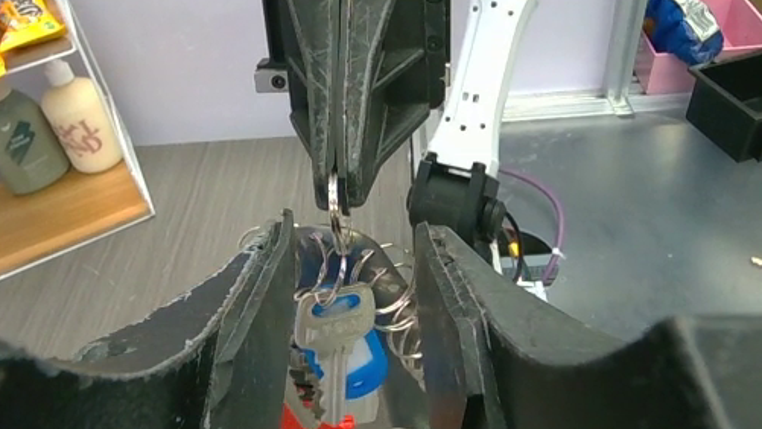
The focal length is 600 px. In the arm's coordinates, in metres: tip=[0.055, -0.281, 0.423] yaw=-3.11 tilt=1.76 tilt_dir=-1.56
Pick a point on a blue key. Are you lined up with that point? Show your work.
Blue key: at (339, 352)
Where the gripper would land, going straight down: (369, 304)
Error right in the picture: about -0.010 m
Error up in the picture: about -0.005 m
Picture right, in the arm's axes = (cos(yaw), sin(yaw)) = (cos(-3.11), sin(-3.11)) = (-1.000, -0.032)
Picture up, in the arm's axes = (-sin(yaw), cos(yaw)) = (0.032, -1.000)
Move = error right * picture right + error up * picture up = -0.010 * (-1.000, -0.032) + (-0.005) * (0.032, -1.000) = (0.010, 0.005) m
Goal = tip + move = (0.055, -0.281) + (0.010, 0.005) = (0.065, -0.276) m
Length of the move = sqrt(0.010^2 + 0.005^2) = 0.011 m
Lined up (within 0.02 m)? 0.011 < 0.02, so yes
